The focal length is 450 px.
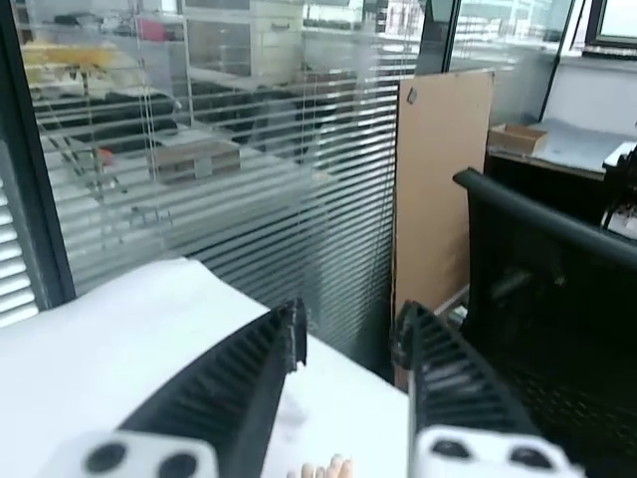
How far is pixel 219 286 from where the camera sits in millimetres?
647

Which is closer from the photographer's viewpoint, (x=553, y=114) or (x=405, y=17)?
(x=405, y=17)

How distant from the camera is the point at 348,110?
3.176 ft

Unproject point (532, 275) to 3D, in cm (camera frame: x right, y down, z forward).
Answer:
(25.7, 4.5, 56.4)

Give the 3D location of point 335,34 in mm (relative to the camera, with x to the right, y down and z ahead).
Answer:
(15, -395, 867)

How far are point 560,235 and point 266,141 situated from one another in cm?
54.0

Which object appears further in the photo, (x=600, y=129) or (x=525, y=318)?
(x=600, y=129)

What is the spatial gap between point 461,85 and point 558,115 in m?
0.983

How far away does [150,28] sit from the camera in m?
0.604

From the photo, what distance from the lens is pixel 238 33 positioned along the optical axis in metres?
0.708

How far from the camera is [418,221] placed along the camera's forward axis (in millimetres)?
1192

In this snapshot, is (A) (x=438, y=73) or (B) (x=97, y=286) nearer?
(B) (x=97, y=286)

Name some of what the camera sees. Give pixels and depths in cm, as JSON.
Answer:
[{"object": "dark chair", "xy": [558, 289], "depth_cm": 54.2}, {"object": "brown board", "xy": [444, 188], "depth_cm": 126.4}]

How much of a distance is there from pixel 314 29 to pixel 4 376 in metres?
0.708

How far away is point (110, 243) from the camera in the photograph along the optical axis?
0.656 meters

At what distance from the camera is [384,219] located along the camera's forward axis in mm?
1200

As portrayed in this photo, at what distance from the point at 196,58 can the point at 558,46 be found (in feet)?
5.635

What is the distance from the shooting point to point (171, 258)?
0.742 metres
